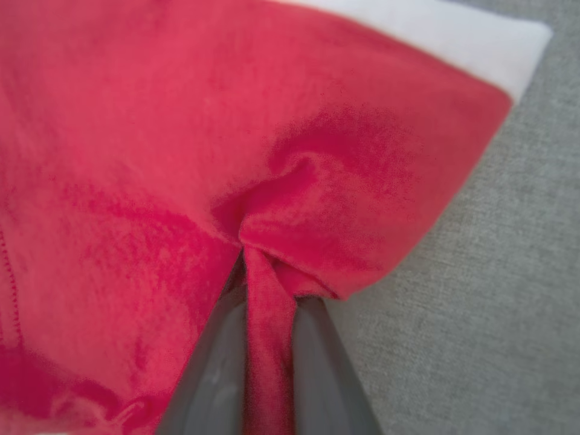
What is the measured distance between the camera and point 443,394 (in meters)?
0.085

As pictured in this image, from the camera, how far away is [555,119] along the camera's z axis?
0.262ft

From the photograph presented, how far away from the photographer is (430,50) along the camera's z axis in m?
0.080

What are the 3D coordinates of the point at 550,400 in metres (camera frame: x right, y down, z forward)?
(0.070, 0.049, 0.078)

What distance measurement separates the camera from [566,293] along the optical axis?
0.255ft

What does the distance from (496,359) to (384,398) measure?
0.108ft

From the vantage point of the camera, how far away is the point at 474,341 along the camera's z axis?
0.271 ft

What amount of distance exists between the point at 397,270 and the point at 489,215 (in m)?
0.029

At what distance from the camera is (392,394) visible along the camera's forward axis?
88 millimetres

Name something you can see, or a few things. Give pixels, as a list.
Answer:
- folded garment [134,150]

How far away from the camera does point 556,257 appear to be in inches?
3.09

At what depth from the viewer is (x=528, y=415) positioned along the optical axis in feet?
0.260

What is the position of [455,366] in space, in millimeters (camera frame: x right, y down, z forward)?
(47, 42, 84)

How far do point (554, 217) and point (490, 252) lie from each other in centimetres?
1.9
